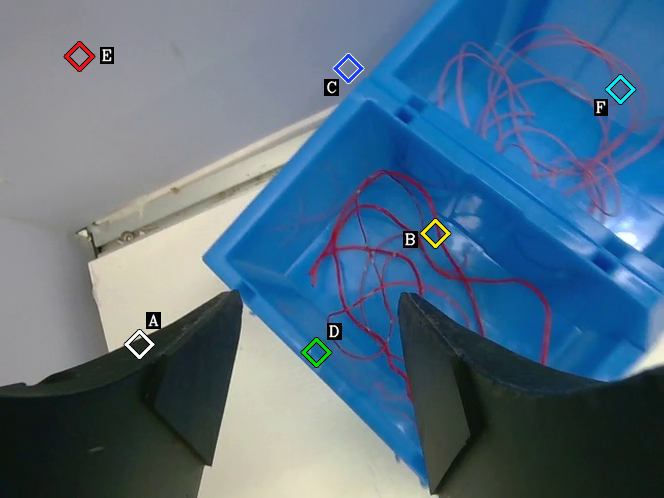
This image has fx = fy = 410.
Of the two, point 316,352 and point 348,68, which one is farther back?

point 348,68

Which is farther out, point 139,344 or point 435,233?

point 435,233

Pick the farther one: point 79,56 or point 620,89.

point 620,89

